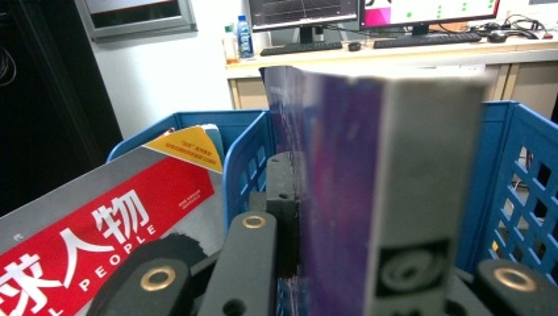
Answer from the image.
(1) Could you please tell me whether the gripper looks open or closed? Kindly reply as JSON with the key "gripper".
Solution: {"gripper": "closed"}
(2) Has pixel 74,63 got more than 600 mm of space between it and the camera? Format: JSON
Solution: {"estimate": true}
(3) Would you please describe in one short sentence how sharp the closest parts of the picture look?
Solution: The nearest item, in front of the camera, looks blurry.
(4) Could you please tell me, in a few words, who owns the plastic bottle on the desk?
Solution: Sorry, I can't tell.
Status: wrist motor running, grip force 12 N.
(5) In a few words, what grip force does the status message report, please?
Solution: 12 N
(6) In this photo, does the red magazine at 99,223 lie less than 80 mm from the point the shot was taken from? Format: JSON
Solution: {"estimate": false}
